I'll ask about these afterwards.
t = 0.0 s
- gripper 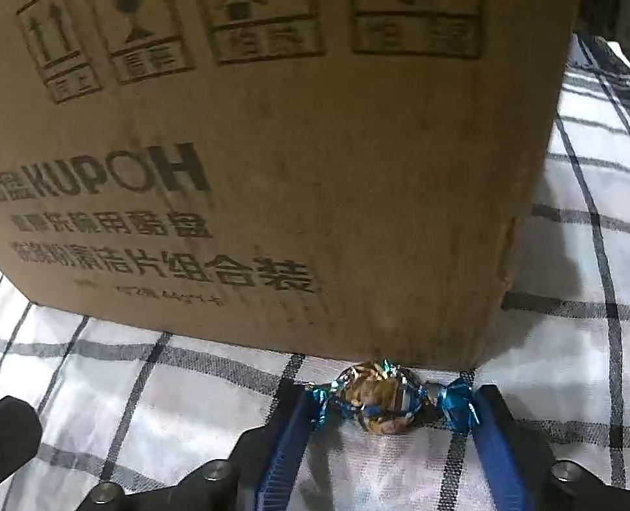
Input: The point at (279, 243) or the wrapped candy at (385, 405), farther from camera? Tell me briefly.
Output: The wrapped candy at (385, 405).
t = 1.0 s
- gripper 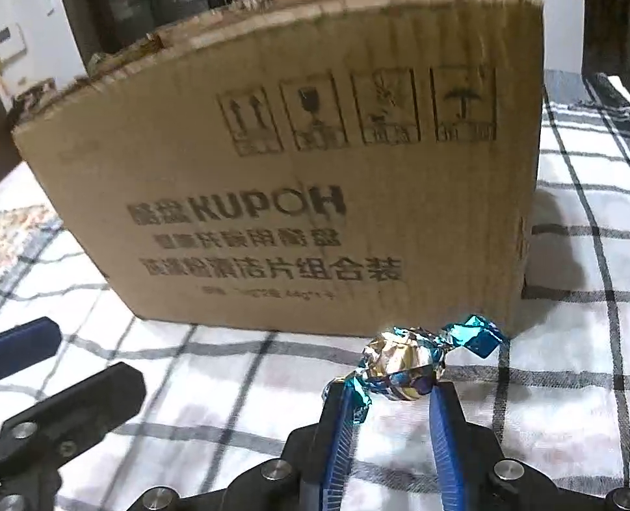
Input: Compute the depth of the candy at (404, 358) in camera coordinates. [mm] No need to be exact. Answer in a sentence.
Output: I'd estimate 117mm.
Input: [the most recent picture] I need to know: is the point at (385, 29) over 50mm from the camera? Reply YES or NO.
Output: YES.
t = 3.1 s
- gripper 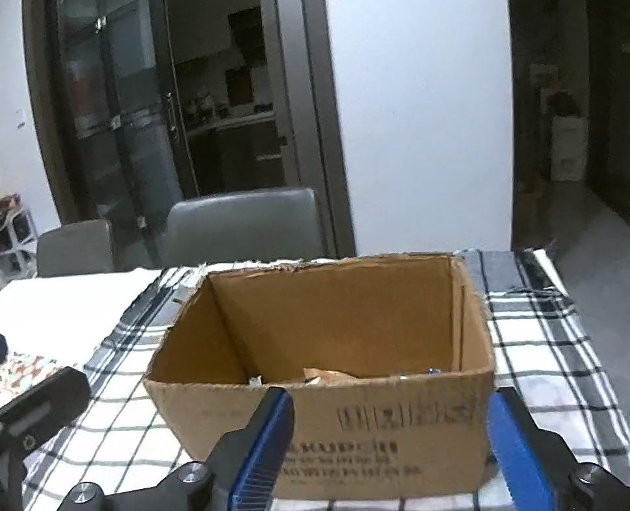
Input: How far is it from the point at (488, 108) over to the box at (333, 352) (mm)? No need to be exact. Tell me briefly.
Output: Looks like 1142mm.
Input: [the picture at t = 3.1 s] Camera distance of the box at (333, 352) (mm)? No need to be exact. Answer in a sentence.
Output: The depth is 394mm.
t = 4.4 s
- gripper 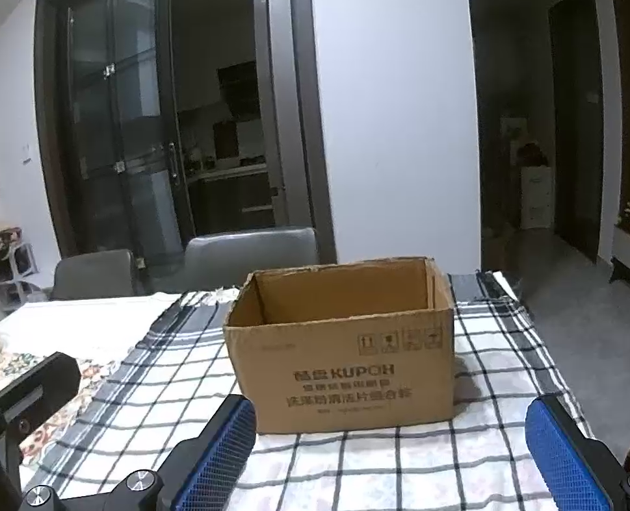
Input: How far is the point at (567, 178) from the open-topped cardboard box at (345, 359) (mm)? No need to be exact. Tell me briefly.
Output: Roughly 3334mm.
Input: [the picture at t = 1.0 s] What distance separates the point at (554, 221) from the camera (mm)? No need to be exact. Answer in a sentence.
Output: The point at (554, 221) sits about 232mm away.
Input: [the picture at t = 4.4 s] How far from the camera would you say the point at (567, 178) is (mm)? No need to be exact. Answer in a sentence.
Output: I'd say 2874mm.
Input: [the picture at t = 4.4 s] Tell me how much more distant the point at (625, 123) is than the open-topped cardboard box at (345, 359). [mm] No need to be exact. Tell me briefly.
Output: About 1421mm further away.
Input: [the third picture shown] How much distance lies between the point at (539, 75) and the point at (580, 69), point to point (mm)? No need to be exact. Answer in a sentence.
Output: That's roughly 384mm.
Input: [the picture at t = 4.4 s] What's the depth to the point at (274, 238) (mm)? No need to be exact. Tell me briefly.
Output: Around 954mm.
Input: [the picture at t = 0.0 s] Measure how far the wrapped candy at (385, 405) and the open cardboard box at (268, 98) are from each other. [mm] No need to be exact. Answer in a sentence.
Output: The distance is about 91mm.
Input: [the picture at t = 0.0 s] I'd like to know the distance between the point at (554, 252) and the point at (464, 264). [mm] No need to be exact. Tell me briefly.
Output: Around 102mm.
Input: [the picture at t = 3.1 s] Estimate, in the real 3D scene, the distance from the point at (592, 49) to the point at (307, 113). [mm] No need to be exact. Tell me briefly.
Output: ~2637mm
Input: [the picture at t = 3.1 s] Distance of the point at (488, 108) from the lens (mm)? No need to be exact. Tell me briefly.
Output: Depth: 1195mm.
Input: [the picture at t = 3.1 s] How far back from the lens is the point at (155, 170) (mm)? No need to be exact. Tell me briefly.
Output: 1742mm from the camera.
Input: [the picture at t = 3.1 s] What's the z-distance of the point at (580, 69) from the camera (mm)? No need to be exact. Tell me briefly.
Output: About 2593mm.
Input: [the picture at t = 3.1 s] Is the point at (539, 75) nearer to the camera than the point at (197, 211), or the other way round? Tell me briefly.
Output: The point at (197, 211), it seems.
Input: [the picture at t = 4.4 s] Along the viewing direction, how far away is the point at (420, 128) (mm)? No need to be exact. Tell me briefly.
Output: Estimated at 1439mm.
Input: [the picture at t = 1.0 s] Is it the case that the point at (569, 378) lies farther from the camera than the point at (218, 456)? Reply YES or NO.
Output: NO.
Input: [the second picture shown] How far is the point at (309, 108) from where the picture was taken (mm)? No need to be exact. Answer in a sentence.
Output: It's 125mm away.
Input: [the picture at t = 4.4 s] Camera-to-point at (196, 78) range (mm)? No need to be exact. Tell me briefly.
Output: Close to 3633mm.
